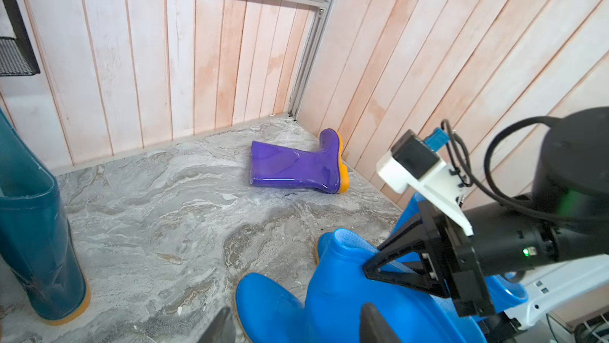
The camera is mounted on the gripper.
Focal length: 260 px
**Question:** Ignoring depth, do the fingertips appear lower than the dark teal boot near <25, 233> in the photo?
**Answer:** Yes.

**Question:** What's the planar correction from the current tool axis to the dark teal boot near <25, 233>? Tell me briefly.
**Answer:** Shift 23.5 cm left and 5.8 cm down.

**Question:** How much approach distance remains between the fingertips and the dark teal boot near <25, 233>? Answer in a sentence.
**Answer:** The gripper's remaining advance to be level with the dark teal boot near <25, 233> is 11.2 cm.

